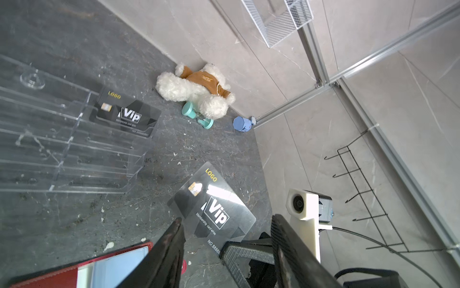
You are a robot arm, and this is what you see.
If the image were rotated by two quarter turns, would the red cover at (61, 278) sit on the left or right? Right.
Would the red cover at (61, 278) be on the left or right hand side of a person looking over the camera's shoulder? Left.
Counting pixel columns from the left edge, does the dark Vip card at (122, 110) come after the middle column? No.
